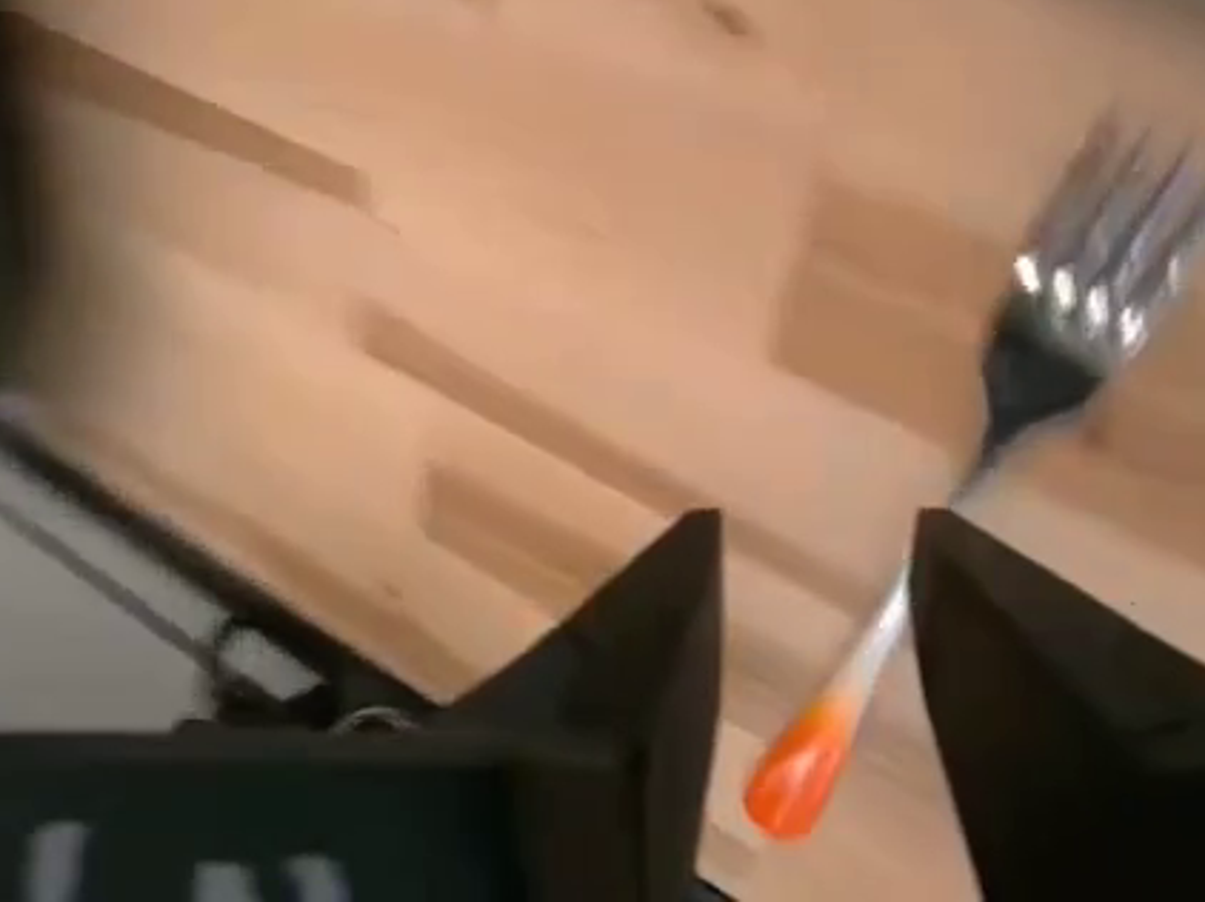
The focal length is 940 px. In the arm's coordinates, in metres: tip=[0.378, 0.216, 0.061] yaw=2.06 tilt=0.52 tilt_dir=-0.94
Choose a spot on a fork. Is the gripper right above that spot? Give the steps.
Fork: at (1060, 343)
Spot straight below the gripper: (979, 373)
Gap right in the picture: about 0.012 m
Gap up in the picture: about 0.007 m
Picture right, in the arm's axes = (cos(yaw), sin(yaw)) = (cos(2.06), sin(2.06)) = (-0.470, 0.883)
Picture up, in the arm's axes = (-sin(yaw), cos(yaw)) = (-0.883, -0.470)
Move = gap right * picture right + gap up * picture up = 0.012 * (-0.470, 0.883) + 0.007 * (-0.883, -0.470) = (-0.012, 0.007) m
Goal = tip + move = (0.378, 0.216) + (-0.012, 0.007) = (0.366, 0.223) m
Length of the move = sqrt((-0.012)^2 + 0.007^2) = 0.014 m
Lined up (within 0.02 m)? 0.014 < 0.02, so yes
